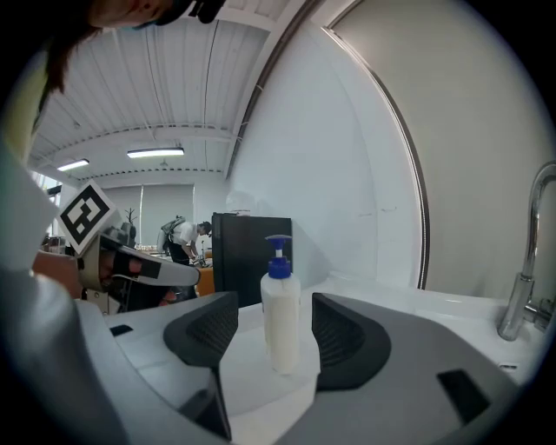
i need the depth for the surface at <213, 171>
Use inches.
Estimated at 136.1 inches.
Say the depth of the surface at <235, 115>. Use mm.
Its depth is about 1737 millimetres.
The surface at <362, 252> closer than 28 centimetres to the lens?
nope
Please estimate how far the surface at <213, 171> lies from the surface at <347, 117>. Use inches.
Roughly 155.0 inches.
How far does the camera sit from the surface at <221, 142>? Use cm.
Roughly 235.4 centimetres from the viewpoint.
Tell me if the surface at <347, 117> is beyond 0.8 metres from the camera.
nope
